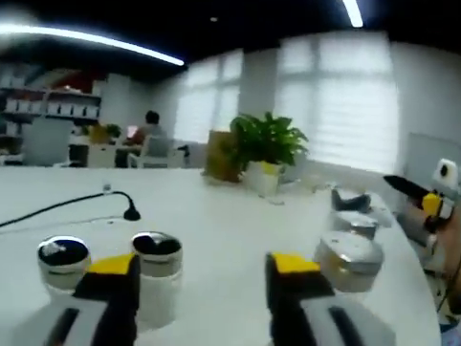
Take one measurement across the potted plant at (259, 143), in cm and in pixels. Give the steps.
True span ≈ 33.0 cm
Endpoints: (232, 121), (284, 164)
Span in the image = √((284 - 232)² + (164 - 121)²) = 67 px
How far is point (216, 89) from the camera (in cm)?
343.8
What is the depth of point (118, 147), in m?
2.649
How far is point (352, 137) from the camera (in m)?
1.769
